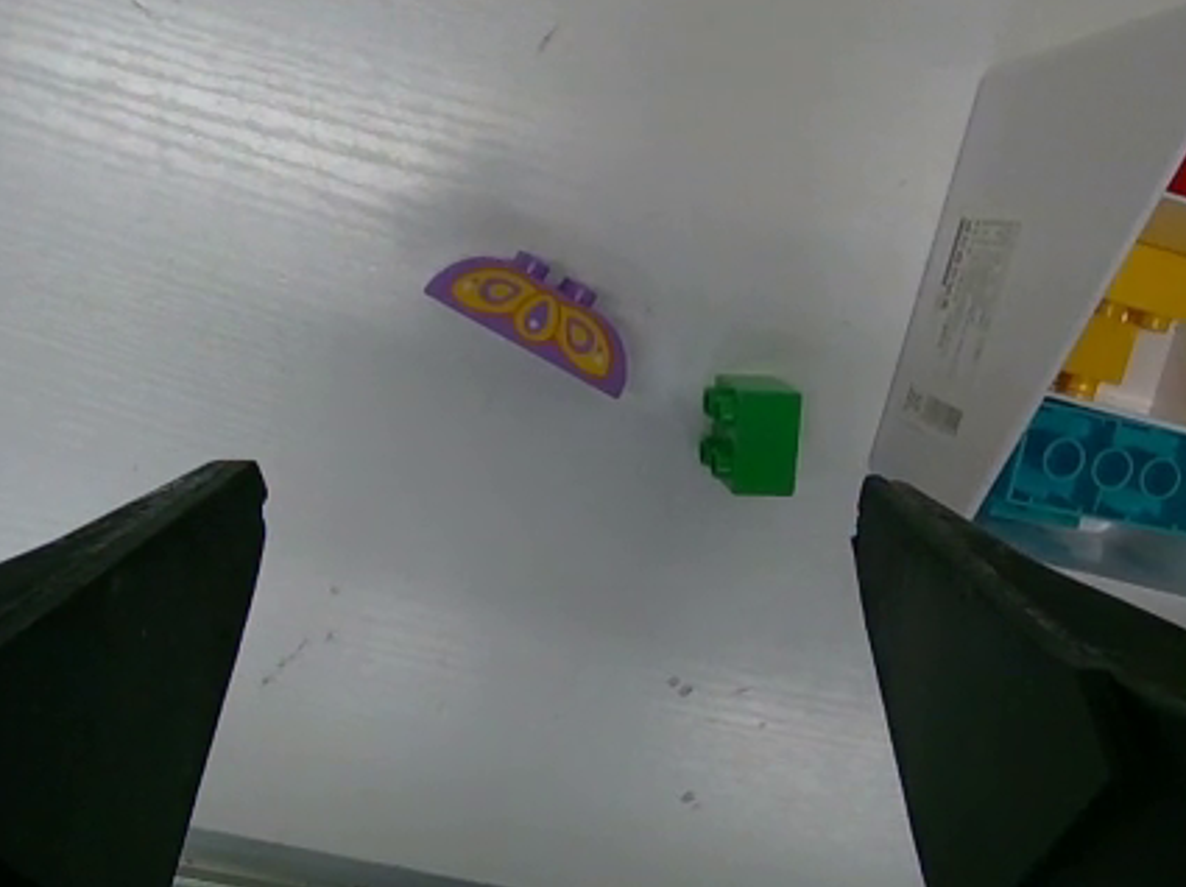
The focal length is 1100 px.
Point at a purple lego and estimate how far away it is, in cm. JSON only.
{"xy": [506, 294], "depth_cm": 30.7}
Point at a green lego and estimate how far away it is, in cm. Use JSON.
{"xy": [754, 411], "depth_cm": 32.2}
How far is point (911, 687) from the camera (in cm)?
12.2
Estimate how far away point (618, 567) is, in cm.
35.6
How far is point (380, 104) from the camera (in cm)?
32.6
